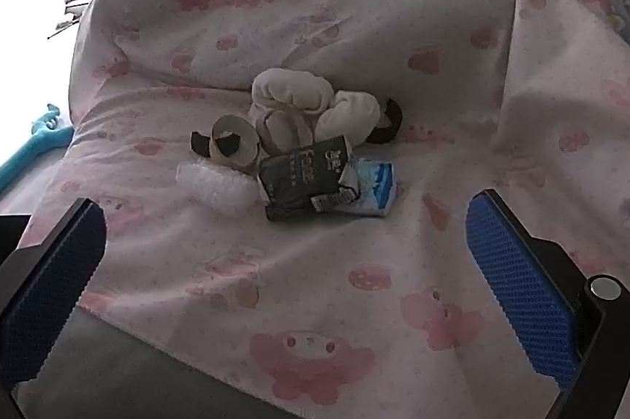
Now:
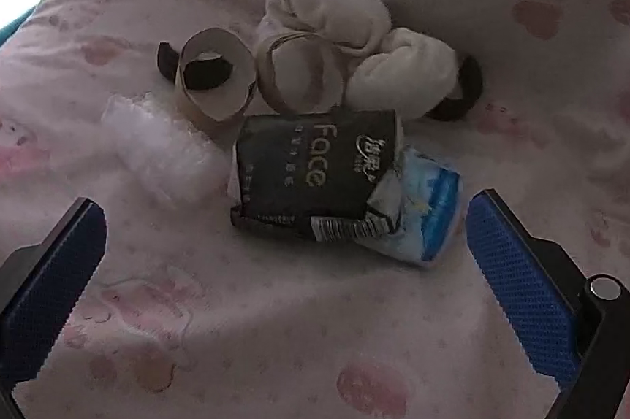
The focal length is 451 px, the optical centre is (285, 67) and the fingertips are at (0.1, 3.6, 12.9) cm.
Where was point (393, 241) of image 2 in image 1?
[360, 203]
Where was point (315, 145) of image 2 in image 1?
[303, 162]
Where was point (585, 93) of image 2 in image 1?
[473, 100]
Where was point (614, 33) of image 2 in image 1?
[479, 56]
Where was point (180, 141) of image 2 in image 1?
[228, 176]
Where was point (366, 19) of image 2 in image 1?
[316, 91]
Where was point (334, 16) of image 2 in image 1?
[297, 94]
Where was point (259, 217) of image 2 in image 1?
[282, 206]
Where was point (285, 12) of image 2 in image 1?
[266, 98]
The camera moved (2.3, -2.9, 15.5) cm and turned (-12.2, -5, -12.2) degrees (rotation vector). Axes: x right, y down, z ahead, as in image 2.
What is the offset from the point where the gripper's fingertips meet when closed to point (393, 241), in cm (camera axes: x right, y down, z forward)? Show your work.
Same point in image 1: (360, 203)
Lens distortion: large, but it has little effect on this depth
Corrected for the turn = (360, 203) rotated by (12.2, 5, 12.2) degrees = (377, 121)
Parallax in y = 121 - 241 = -120 px
Pixels from centre = 121 - 67 = 54 px
Depth = (focal length * move down - pixels from centre * move ahead) / parallax = (451 * (-2.9) - 54 * 15.5) / (-120) = (-1307.9 - 837) / (-120) = -2144.9 / (-120) = 17.9 cm
Right of the camera ≈ 4.6 cm
Down from the camera ≈ 7.5 cm
Offset = (right, down, depth) - fingertips = (4.6, 7.5, 17.9) - (0.1, 3.6, 12.9) = (4.5, 3.9, 5.0) cm
Is that point where the fingertips would close? no
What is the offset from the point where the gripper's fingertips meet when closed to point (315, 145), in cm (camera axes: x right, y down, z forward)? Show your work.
Same point in image 1: (303, 162)
Lens distortion: small
Corrected for the turn = (303, 162) rotated by (12.2, 5, 12.2) degrees = (332, 71)
Parallax in y = 71 - 145 = -74 px
Pixels from centre = 71 - 67 = 4 px
Depth = (focal length * move down - pixels from centre * move ahead) / parallax = (451 * (-2.9) - 4 * 15.5) / (-74) = (-1307.9 - 62) / (-74) = -1369.9 / (-74) = 18.5 cm
Right of the camera = (x - centre x) * depth / focal length = (315 - 285) * 18.5 / 451 = 1.2 cm
Down from the camera = (y - centre y) * depth / focal length = (145 - 67) * 18.5 / 451 = 3.2 cm
Offset = (right, down, depth) - fingertips = (1.2, 3.2, 18.5) - (0.1, 3.6, 12.9) = (1.1, -0.4, 5.6) cm
Is that point where the fingertips would close? no
